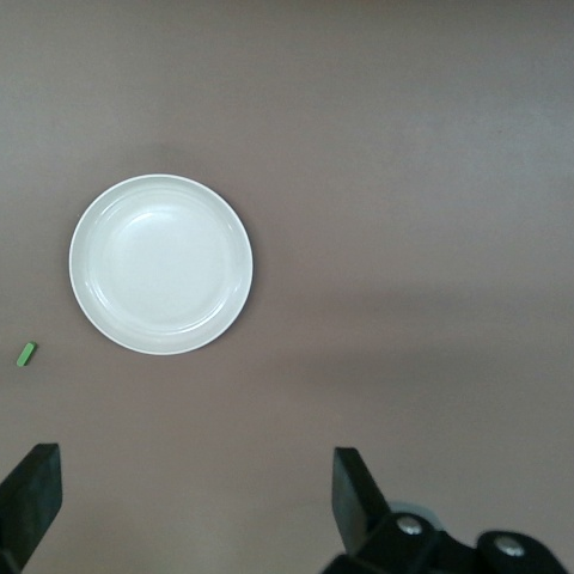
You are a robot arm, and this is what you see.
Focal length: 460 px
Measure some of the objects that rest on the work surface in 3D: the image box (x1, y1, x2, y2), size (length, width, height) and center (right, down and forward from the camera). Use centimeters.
1. white plate: [69, 175, 252, 355], [19.4, 19.4, 2.1], [-13.7, -2.3, 50.5] cm

